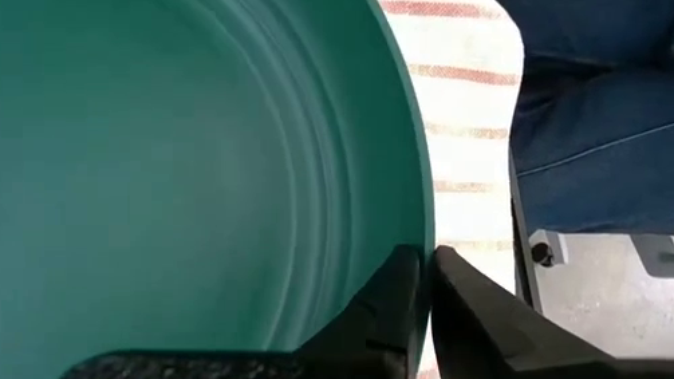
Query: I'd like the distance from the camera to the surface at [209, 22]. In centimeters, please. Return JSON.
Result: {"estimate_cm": 15.4}
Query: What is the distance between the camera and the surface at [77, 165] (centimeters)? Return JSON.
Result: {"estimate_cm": 15.8}
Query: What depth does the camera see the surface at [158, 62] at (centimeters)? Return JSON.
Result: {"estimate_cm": 15.7}
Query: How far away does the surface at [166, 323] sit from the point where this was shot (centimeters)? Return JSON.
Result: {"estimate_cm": 15.1}
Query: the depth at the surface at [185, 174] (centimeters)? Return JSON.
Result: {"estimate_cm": 15.7}
